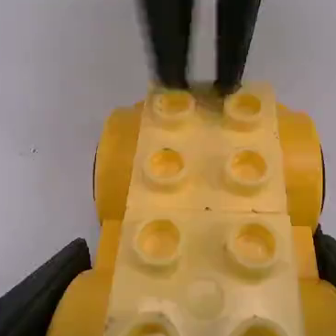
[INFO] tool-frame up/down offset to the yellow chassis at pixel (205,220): up by 2.9 centimetres
